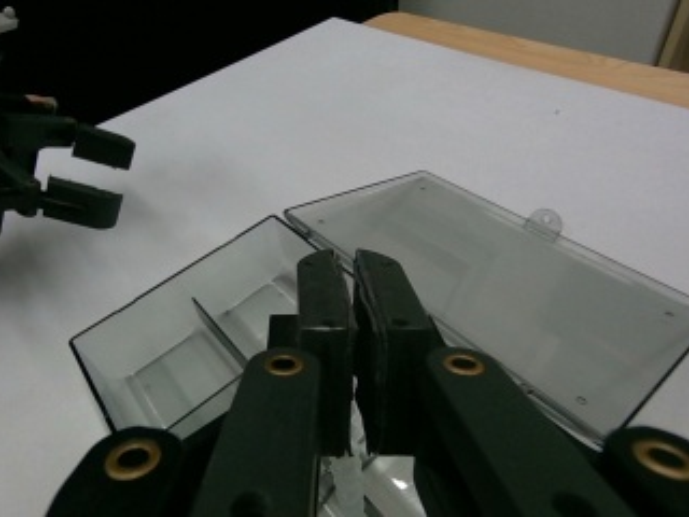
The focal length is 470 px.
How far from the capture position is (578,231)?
11.19 inches

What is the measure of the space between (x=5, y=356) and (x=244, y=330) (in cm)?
14.9

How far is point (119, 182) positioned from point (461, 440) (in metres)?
0.393

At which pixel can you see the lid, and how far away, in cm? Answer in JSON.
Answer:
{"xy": [502, 291], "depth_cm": 25.9}

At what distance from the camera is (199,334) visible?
258mm

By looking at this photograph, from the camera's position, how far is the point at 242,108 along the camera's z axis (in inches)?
17.65

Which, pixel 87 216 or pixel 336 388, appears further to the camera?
pixel 87 216

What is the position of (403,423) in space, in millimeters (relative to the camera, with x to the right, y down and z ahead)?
(9, 27, 77)

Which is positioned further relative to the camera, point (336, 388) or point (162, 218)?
point (162, 218)

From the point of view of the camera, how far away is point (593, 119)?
1.189 feet

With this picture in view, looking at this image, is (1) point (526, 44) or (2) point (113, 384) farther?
(1) point (526, 44)

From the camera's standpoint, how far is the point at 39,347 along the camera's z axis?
26.4 cm

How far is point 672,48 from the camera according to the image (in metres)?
1.226

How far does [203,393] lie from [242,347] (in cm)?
3.1

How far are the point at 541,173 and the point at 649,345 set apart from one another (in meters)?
0.137

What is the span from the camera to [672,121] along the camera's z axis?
347 millimetres

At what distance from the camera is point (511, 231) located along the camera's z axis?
290 millimetres

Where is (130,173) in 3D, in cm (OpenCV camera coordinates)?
(-18.6, -7.4, 38.9)

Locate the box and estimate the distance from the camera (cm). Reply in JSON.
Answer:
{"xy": [171, 345], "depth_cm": 25.2}
